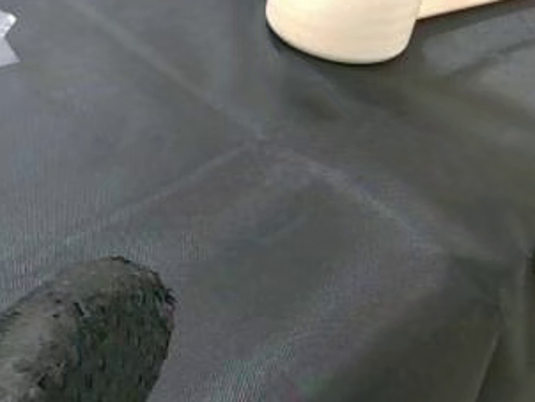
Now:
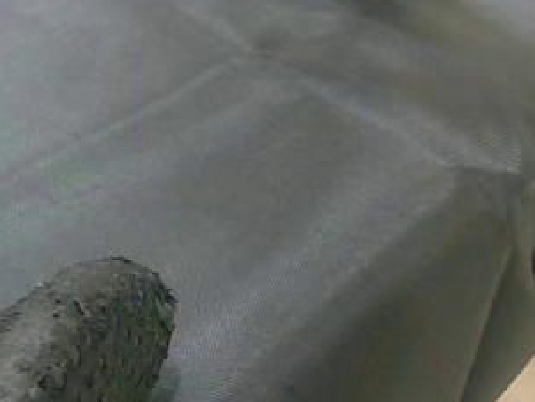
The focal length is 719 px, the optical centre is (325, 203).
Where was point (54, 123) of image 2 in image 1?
[79, 203]
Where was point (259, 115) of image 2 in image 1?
[268, 200]
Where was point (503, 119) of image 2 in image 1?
[496, 208]
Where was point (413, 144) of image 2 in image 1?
[410, 231]
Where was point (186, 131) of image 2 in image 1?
[200, 215]
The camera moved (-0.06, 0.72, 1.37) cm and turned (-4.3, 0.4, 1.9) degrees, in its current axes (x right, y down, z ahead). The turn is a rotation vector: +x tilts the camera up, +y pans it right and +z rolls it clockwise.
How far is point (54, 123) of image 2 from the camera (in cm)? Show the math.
Match in image 1: (79, 203)
Lens distortion: small
With the camera's turn undone = (79, 203) rotated by (4.3, -0.4, -1.9) degrees = (72, 157)
Parallax in y = 157 − 123 = 34 px
Pixels from centre = 157 − 203 = -46 px
Depth = (focal length × move down − pixels from centre × move ahead) / parallax = (719 × 0.72 − (-46) × 1.37) / 34 = (517.68 − (-63.02)) / 34 = 580.7 / 34 = 17.1 cm
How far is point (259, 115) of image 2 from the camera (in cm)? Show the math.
Match in image 1: (268, 200)
Lens distortion: small
With the camera's turn undone = (268, 200) rotated by (4.3, -0.4, -1.9) degrees = (262, 148)
Parallax in y = 148 − 115 = 33 px
Pixels from centre = 148 − 203 = -55 px
Depth = (focal length × move down − pixels from centre × move ahead) / parallax = (719 × 0.72 − (-55) × 1.37) / 33 = (517.68 − (-75.35)) / 33 = 593.03 / 33 = 18.0 cm
